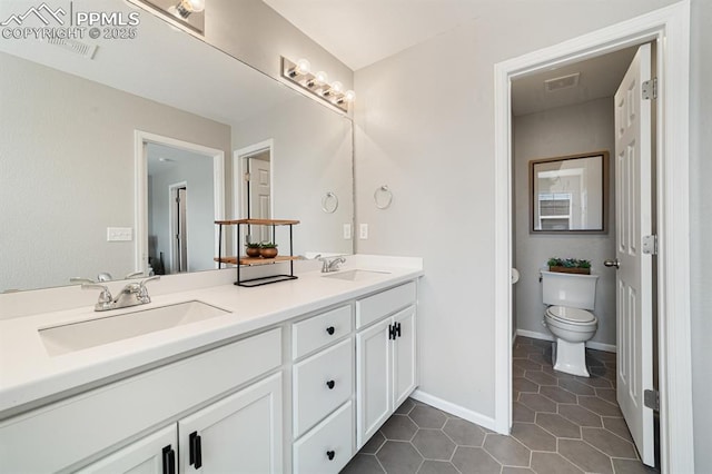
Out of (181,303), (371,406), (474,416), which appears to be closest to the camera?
(181,303)

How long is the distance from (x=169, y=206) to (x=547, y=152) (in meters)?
3.31

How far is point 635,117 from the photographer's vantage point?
1478mm

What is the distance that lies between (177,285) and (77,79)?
2.75 feet

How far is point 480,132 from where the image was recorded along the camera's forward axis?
1.69m

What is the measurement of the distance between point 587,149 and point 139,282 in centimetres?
359

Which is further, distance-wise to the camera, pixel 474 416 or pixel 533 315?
pixel 533 315

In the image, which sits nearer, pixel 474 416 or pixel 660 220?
pixel 660 220

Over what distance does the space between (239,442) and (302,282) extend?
0.80 metres

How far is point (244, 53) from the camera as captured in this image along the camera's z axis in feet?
5.02

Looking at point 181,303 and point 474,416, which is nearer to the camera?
point 181,303

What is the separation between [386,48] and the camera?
200cm

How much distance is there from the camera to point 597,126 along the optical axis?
2.69m

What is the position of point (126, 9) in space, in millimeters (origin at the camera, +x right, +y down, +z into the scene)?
(-901, -892, 1126)

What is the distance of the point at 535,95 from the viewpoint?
259 cm

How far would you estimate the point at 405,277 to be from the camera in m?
1.74

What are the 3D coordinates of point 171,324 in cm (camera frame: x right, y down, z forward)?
(-71, 34, 111)

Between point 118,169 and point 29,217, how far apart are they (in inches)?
11.7

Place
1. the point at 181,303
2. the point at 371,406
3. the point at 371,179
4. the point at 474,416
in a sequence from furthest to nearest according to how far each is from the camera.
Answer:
1. the point at 371,179
2. the point at 474,416
3. the point at 371,406
4. the point at 181,303

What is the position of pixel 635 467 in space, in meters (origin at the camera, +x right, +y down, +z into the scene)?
(1.34, 1.10, 1.37)

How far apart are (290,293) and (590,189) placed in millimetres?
2974

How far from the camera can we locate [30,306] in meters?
0.94

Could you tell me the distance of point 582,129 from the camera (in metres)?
2.76
